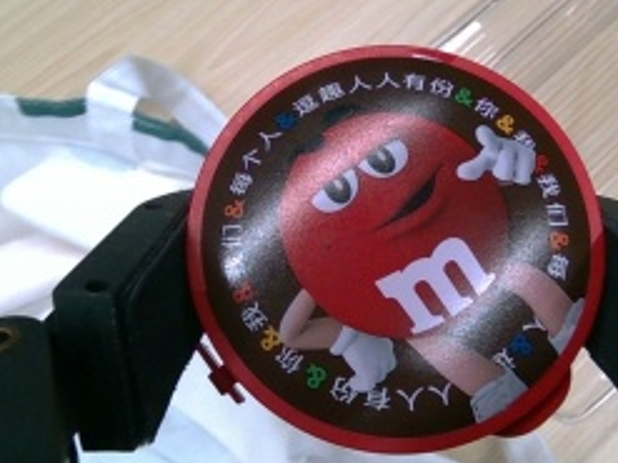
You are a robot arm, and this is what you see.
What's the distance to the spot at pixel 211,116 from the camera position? 13.2 in
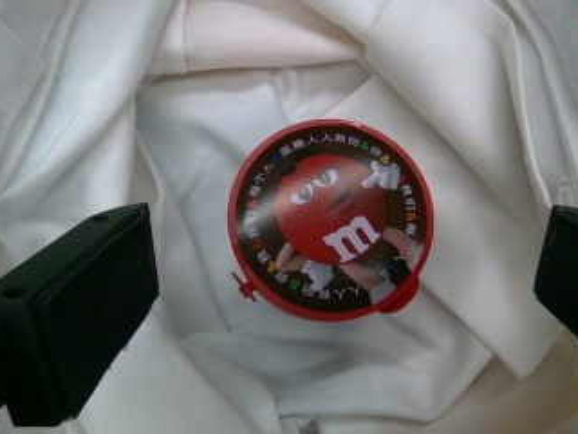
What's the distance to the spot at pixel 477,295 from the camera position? 6.3 in
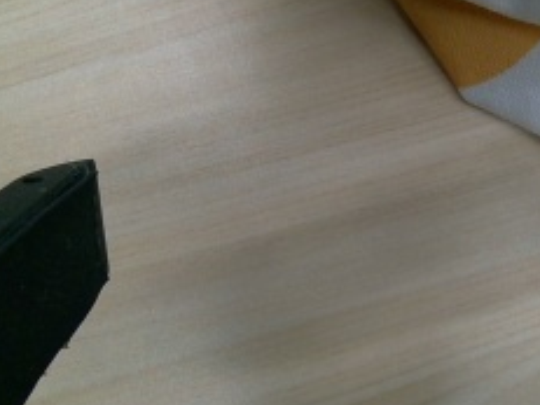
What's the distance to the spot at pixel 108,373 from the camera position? 5.3 in
